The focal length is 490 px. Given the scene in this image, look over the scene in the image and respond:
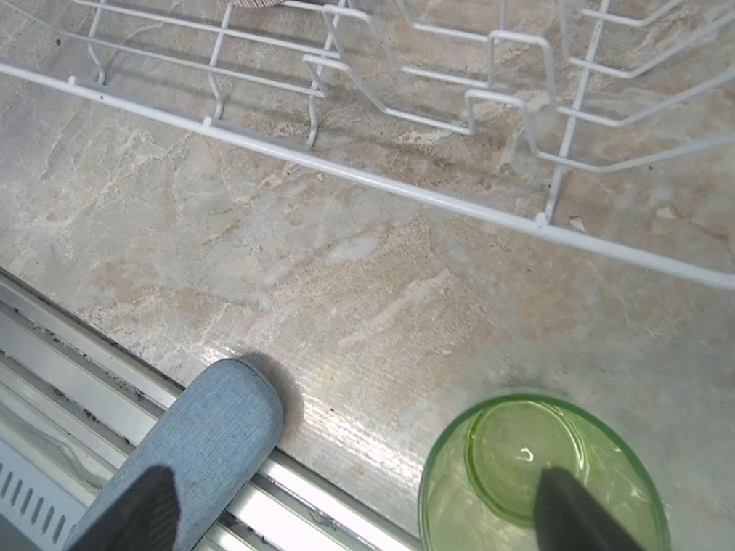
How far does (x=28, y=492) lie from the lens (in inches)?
13.82

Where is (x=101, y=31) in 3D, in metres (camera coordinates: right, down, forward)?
(-0.212, -0.182, 0.364)

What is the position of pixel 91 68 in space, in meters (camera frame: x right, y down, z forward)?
(-0.217, -0.153, 0.364)

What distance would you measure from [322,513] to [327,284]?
12.3cm

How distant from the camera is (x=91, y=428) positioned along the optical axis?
346mm

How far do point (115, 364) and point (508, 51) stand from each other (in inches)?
12.67

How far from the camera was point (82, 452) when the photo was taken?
340mm

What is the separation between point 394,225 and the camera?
0.29 metres

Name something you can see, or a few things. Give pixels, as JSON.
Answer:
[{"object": "green tumbler", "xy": [480, 504]}]

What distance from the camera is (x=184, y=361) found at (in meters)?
0.33

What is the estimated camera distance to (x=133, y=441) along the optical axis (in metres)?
0.34

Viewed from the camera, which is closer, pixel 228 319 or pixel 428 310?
pixel 428 310

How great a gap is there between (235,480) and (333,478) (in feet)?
0.18

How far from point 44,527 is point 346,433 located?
223 millimetres

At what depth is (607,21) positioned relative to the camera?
267 mm

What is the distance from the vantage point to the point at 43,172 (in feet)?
1.21

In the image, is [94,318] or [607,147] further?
[94,318]
